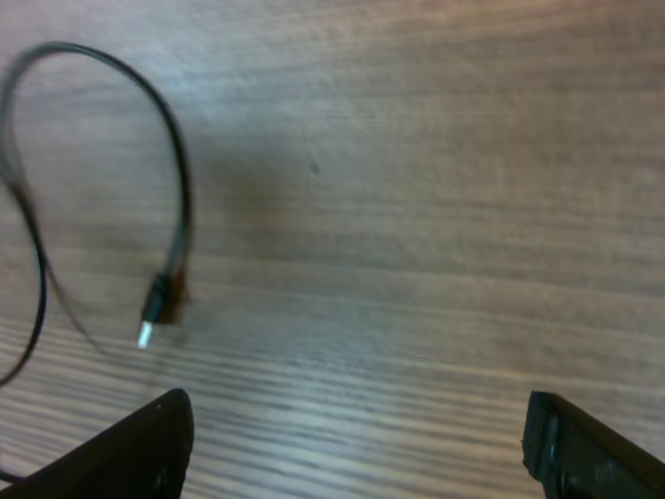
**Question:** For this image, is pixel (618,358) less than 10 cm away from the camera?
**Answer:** No.

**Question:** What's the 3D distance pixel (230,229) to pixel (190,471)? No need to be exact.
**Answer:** I'd say 13 cm.

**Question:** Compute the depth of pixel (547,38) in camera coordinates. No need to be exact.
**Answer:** Close to 14 cm.

